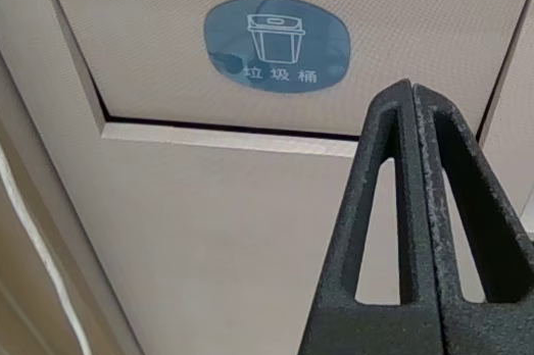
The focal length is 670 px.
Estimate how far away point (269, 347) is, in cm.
83.4
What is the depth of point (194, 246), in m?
0.653
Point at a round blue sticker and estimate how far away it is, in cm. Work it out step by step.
Position in the image: (275, 40)
Endpoints: (205, 44), (349, 44)
Span in pixels = 349 - 205 = 144 px
Real span ≈ 9.8 cm
Distance from the camera = focal length × real span / span in pixels = 670 × 9.8 / 144 = 45.6 cm
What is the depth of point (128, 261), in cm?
68.3
